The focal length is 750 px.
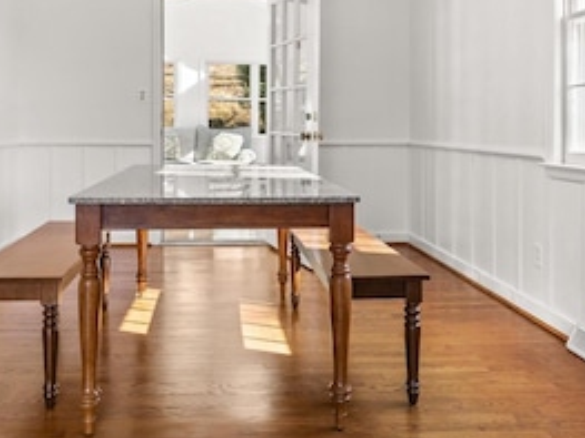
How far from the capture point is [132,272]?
5.06 m

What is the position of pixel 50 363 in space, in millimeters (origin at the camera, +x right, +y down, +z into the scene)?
(-855, 502, 2656)

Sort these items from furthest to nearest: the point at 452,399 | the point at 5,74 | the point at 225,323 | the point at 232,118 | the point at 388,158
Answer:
the point at 232,118
the point at 388,158
the point at 5,74
the point at 225,323
the point at 452,399

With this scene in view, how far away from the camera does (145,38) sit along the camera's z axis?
5.96 m

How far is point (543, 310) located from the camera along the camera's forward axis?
12.7 ft

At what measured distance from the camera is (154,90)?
19.7ft

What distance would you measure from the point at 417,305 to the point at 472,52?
2.49 m

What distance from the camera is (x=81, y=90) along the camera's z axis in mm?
5955

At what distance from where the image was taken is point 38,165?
5.92 meters

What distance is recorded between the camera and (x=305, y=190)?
271 cm

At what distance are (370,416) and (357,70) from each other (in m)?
3.98

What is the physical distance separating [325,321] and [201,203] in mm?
1599

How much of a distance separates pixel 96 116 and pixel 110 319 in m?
2.63

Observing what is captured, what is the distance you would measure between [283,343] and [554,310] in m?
1.31

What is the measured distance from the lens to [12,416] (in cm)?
258

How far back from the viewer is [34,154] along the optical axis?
588 cm

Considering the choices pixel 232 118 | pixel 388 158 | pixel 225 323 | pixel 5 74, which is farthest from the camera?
pixel 232 118

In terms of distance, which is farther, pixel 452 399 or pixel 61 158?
pixel 61 158

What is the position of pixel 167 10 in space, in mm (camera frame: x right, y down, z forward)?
(-1624, -2719, 9446)

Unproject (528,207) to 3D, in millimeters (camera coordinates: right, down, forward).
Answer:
(1213, -72, 4042)

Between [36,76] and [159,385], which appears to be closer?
[159,385]

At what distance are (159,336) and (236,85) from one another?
6.80m

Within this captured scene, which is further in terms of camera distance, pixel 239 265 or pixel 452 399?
pixel 239 265
